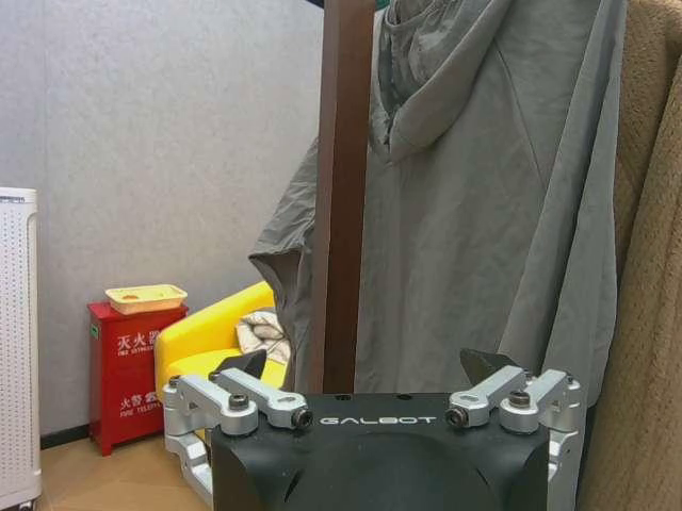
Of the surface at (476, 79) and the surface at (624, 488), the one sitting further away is the surface at (476, 79).
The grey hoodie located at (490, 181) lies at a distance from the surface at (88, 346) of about 1.898 m.
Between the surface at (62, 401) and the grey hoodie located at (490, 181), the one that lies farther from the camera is the surface at (62, 401).
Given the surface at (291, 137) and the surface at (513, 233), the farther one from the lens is the surface at (291, 137).
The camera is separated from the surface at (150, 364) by 1.729 m.
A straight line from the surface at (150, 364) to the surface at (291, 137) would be 1.364 m long.
